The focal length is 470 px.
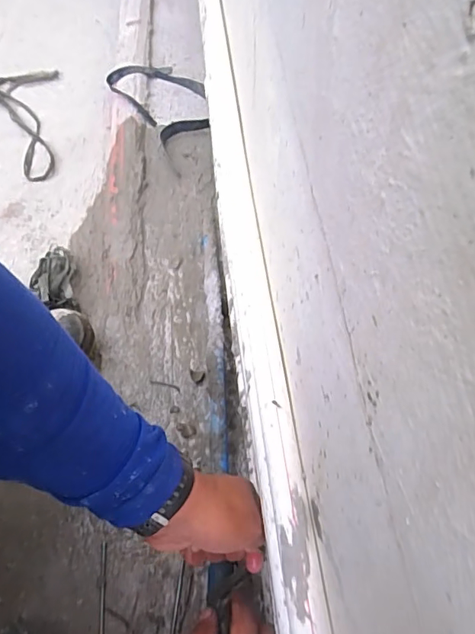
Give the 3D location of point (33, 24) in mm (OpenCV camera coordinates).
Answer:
(-521, -746, 1242)

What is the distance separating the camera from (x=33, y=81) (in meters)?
1.083

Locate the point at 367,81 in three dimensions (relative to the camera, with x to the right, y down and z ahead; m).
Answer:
(0.041, -0.074, 0.150)

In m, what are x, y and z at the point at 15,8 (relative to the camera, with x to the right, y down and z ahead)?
(-0.582, -0.809, 1.276)

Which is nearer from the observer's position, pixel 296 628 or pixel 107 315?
pixel 296 628

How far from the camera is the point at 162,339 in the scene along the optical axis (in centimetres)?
71.1

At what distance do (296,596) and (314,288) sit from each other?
0.193 m

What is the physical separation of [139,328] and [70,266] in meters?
0.162

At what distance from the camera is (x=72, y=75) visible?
111.5 cm

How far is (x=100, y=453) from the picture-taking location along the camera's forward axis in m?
0.309

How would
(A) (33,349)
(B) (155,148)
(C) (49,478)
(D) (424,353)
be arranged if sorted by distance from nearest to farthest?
(D) (424,353) → (A) (33,349) → (C) (49,478) → (B) (155,148)

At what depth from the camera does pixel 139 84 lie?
41.67 inches

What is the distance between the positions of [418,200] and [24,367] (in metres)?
0.232

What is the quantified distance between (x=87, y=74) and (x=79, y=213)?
0.441 m

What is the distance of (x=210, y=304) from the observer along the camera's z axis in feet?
2.273

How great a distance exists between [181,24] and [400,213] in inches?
53.16

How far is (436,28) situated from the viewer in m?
0.102

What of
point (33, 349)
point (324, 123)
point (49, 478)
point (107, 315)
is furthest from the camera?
point (107, 315)

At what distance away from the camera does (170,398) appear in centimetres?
64.9

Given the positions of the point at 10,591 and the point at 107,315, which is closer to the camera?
the point at 10,591

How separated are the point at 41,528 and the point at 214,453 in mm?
235

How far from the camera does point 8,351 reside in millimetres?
262

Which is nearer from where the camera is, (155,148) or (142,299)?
(142,299)
